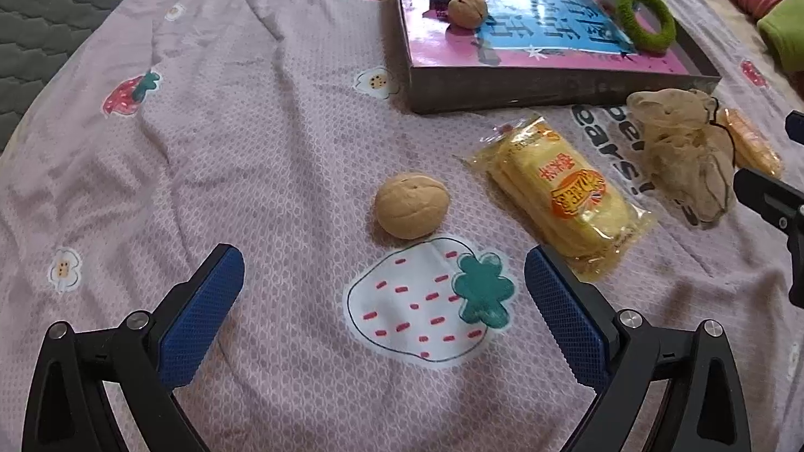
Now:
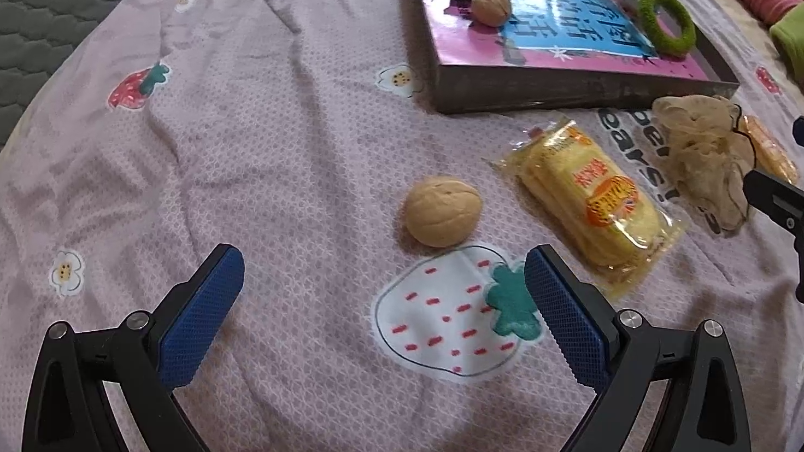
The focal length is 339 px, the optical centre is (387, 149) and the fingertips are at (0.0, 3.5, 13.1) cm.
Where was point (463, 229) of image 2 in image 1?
[429, 222]
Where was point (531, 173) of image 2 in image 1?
[499, 168]
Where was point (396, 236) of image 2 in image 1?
[369, 230]
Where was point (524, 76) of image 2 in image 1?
[497, 76]
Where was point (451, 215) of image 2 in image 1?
[416, 208]
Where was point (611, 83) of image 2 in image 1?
[586, 80]
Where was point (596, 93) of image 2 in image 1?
[570, 90]
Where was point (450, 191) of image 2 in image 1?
[417, 185]
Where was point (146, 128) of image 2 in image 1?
[139, 133]
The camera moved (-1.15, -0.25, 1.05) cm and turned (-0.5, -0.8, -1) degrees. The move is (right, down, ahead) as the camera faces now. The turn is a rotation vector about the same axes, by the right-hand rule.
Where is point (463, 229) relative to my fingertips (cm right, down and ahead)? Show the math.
Match in image 1: (429, 222)
Lens distortion: small
Corrected for the turn = (429, 222) rotated by (0.5, 0.8, 1) degrees = (432, 220)
Parallax in x = 432 − 463 = -31 px
Pixels from centre = 432 − 387 = 45 px
Depth = (focal length × move right − pixels from centre × move ahead) / parallax = (339 × (-1.15) − 45 × 1.05) / (-31) = (-389.85 − 47.25) / (-31) = -437.1 / (-31) = 14.1 cm
Right of the camera ≈ 3.3 cm
Down from the camera ≈ 3.5 cm
Offset = (right, down, depth) − fingertips = (3.3, 3.5, 14.1) − (0.0, 3.5, 13.1) = (3.3, 0.0, 1.0) cm
Between the fingers? maybe
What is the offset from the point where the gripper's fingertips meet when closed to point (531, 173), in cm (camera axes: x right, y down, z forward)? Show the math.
Match in image 1: (499, 168)
Lens distortion: too large to triangulate
Depth ≈ 15.7 cm
Right of the camera ≈ 7.2 cm
Down from the camera ≈ 1.2 cm
Offset = (right, down, depth) − fingertips = (7.2, 1.2, 15.7) − (0.0, 3.5, 13.1) = (7.2, -2.3, 2.6) cm
Between the fingers? no
